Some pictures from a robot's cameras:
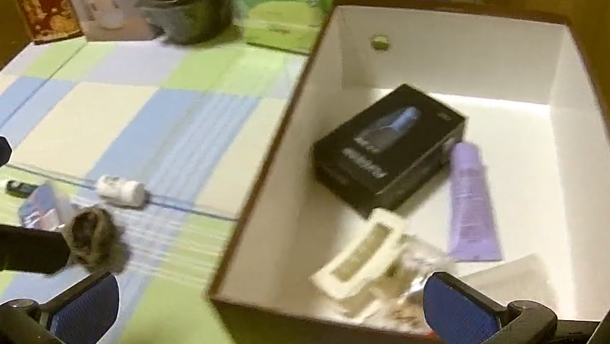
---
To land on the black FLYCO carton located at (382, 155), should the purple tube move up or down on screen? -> up
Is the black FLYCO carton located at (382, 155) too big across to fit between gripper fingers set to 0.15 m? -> No
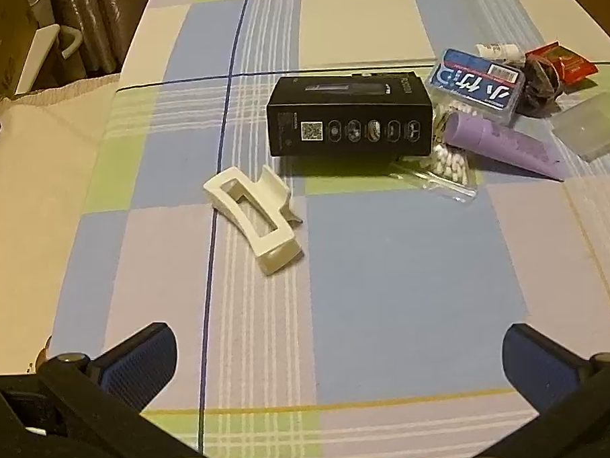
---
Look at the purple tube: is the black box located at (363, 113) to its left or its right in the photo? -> left
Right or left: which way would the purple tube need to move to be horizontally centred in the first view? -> left
